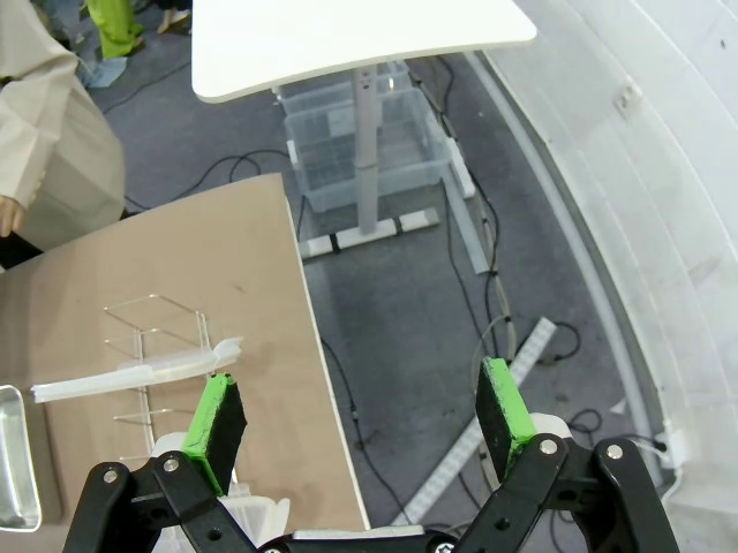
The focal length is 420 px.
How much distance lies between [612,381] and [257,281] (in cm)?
131.0

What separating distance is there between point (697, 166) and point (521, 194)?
29.17 inches

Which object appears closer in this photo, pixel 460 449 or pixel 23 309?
pixel 23 309

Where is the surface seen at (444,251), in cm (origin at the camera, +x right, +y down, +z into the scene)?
(25.9, -11.6, 142.1)

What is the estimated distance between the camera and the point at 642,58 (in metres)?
0.826

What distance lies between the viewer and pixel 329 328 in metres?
1.345

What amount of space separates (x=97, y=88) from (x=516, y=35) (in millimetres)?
2177

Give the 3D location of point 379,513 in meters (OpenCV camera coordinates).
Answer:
(0.034, 0.696, 1.154)

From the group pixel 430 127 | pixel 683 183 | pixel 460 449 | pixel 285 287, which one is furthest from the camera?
pixel 430 127

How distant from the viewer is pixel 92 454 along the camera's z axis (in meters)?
0.397

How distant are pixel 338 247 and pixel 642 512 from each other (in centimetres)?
138.4

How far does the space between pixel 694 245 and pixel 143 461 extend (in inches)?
49.52

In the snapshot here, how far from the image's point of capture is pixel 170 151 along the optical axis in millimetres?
1579

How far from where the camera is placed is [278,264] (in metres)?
0.466

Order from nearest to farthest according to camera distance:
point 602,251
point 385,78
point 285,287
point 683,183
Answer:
point 285,287 < point 683,183 < point 602,251 < point 385,78

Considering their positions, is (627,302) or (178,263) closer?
(178,263)

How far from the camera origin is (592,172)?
1258 mm

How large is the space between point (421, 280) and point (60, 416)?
114.5 centimetres

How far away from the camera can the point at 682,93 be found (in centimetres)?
75.0

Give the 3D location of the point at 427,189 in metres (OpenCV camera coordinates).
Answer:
(0.213, -0.351, 1.500)

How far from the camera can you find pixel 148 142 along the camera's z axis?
1.602 meters

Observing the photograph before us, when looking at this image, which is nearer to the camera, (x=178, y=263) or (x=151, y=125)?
(x=178, y=263)

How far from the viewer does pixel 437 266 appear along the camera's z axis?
4.605ft
